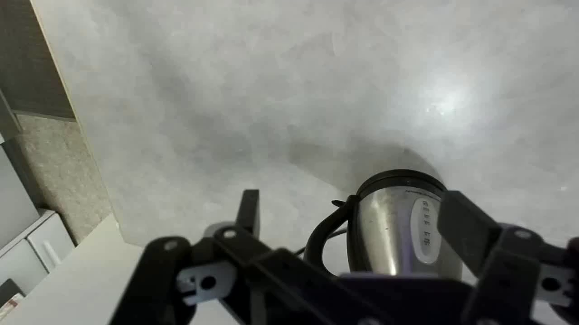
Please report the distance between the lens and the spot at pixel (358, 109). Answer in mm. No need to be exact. 506 mm.
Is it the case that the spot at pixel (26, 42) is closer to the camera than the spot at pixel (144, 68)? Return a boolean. False
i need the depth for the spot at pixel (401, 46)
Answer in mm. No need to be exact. 441 mm.
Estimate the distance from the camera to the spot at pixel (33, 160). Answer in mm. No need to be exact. 2027 mm.
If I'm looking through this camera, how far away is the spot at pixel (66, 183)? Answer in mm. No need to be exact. 2070 mm.
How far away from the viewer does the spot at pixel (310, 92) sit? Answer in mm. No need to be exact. 510 mm.
